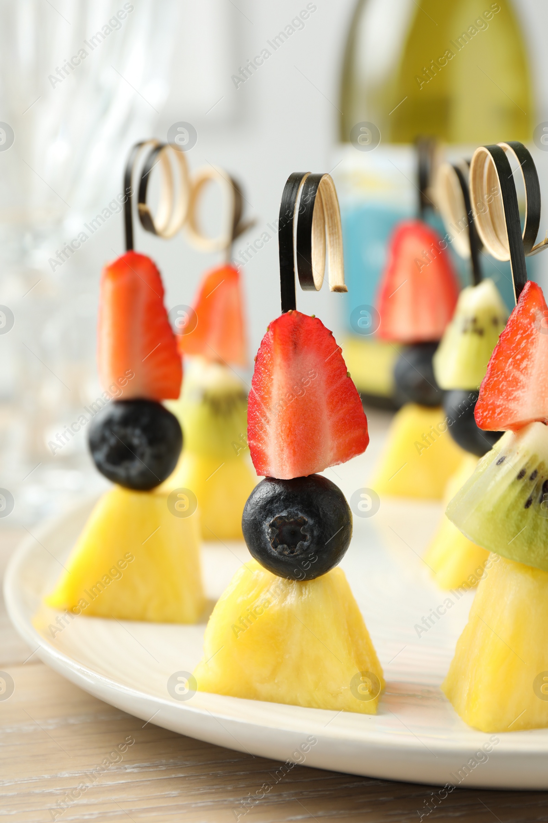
the decorative skewer at (309, 235) width (inches) ... 0.4
gripper opening for the sliced strawberry at (301, 402) (inches) ... 0.7
length (the fruit canape at (297, 506)) (inches) ... 3.4
the yellow pineapple chunk at (291, 643) physical width (inches) ... 1.1
the kiwi slice at (470, 337) vs the blueberry at (297, 526) nearer ... blueberry
width (the blueberry at (297, 526)) (inches) ... 0.7
